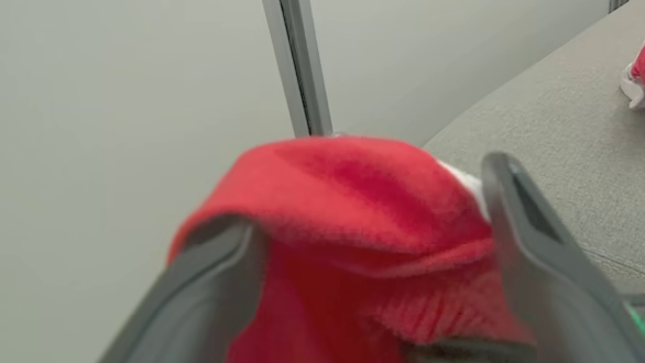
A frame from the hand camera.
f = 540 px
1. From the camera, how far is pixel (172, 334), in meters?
Close to 0.075 m.
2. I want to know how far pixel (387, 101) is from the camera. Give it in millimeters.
Estimated at 910 mm.
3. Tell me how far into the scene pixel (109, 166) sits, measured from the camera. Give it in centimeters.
Maybe 63.4 cm.
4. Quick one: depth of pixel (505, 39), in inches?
Roughly 43.1 in from the viewpoint.
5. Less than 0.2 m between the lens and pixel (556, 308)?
Yes.
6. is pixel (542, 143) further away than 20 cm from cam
Yes.
